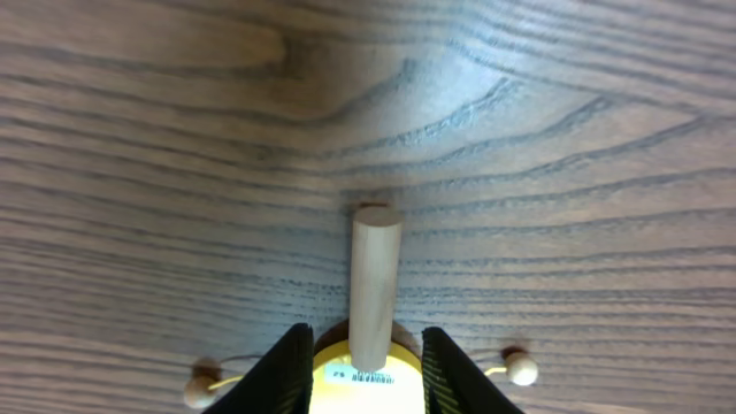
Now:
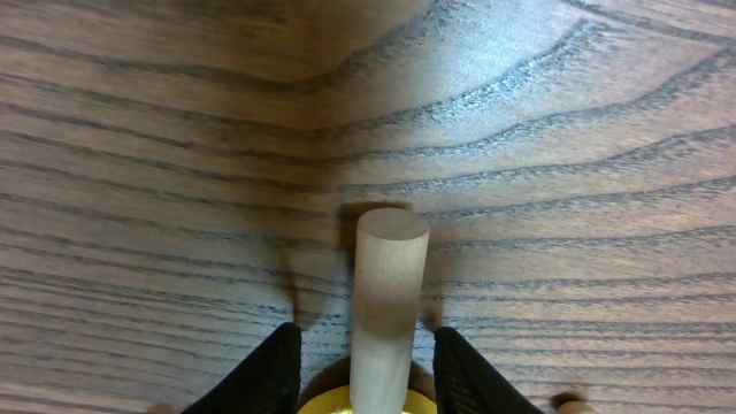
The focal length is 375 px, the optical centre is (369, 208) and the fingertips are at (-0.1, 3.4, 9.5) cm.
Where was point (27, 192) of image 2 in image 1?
[119, 197]
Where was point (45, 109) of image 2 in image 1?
[139, 140]
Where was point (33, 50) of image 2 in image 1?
[132, 100]
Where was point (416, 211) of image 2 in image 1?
[395, 209]
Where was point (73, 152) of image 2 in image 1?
[154, 169]
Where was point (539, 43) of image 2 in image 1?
[476, 93]
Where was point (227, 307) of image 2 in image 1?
[258, 281]
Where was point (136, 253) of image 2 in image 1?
[193, 241]
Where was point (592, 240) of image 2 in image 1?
[523, 229]
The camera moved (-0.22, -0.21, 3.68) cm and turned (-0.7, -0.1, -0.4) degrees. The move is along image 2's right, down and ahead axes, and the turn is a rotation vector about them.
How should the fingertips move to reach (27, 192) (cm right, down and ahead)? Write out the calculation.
Match in image 1: (119, 197)
Lens distortion: small
Corrected for the turn = (119, 197) rotated by (0.7, 0.1, 0.4) degrees = (120, 191)
Shift in x = 120 - 27 = 93 px
Pixels from centre = 120 - 369 = -249 px
Depth = (focal length * move right - pixels from centre * move ahead) / shift = (375 * (-0.22) - (-249) * 3.68) / 93 = (-82.5 - (-916.32)) / 93 = 833.82 / 93 = 9.0 cm
Right of the camera = (x - centre x) * depth / focal length = (27 - 369) * 9.0 / 375 = -8.2 cm
Down from the camera = (y - centre y) * depth / focal length = (192 - 208) * 9.0 / 375 = -0.4 cm
Offset = (right, down, depth) - fingertips = (-8.2, -0.4, 9.0) - (-0.1, 3.4, 9.5) = (-8.1, -3.8, -0.5) cm
Between the fingers? no
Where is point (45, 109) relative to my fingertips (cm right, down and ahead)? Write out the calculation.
Match in image 1: (139, 140)
Lens distortion: small
Corrected for the turn = (139, 140) rotated by (0.7, 0.1, 0.4) degrees = (140, 134)
Shift in x = 140 - 45 = 95 px
Pixels from centre = 140 - 369 = -229 px
Depth = (focal length * move right - pixels from centre * move ahead) / shift = (375 * (-0.22) - (-229) * 3.68) / 95 = (-82.5 - (-842.72)) / 95 = 760.22 / 95 = 8.0 cm
Right of the camera = (x - centre x) * depth / focal length = (45 - 369) * 8.0 / 375 = -6.9 cm
Down from the camera = (y - centre y) * depth / focal length = (109 - 208) * 8.0 / 375 = -2.1 cm
Offset = (right, down, depth) - fingertips = (-6.9, -2.1, 8.0) - (-0.1, 3.4, 9.5) = (-6.8, -5.5, -1.5) cm
Between the fingers? no
